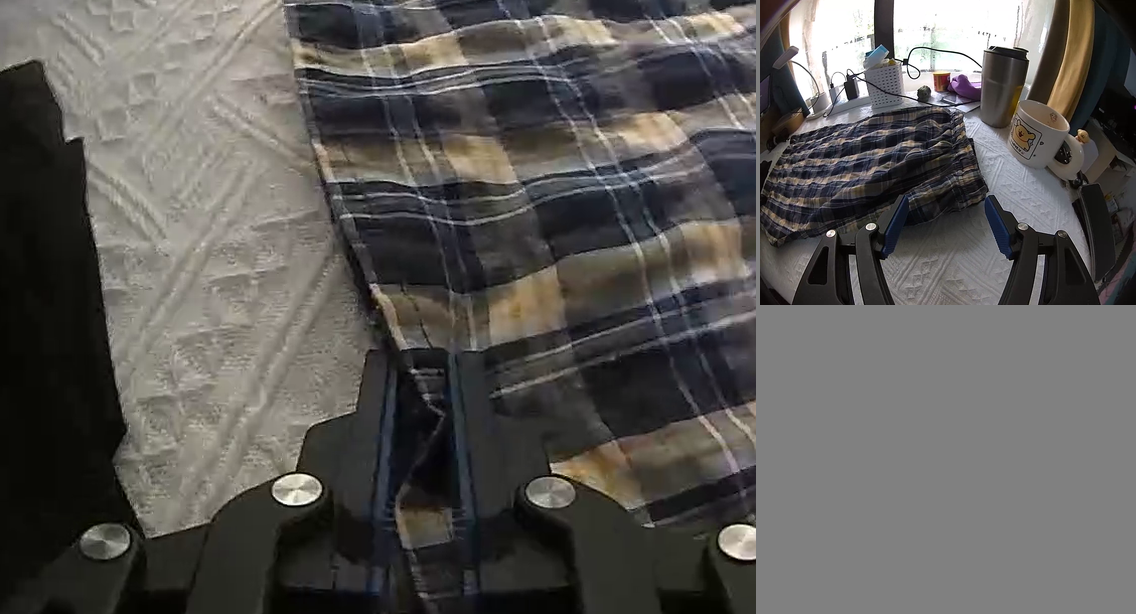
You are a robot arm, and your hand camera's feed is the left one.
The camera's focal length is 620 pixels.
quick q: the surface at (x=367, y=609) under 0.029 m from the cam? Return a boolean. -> False
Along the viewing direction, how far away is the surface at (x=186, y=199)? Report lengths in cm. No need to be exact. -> 15 cm.
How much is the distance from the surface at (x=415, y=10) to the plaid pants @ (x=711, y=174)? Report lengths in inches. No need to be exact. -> 4 in.
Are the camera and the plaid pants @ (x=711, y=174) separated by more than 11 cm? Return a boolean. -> True
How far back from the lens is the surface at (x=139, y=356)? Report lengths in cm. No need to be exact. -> 13 cm.
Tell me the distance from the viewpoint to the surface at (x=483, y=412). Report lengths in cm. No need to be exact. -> 10 cm.
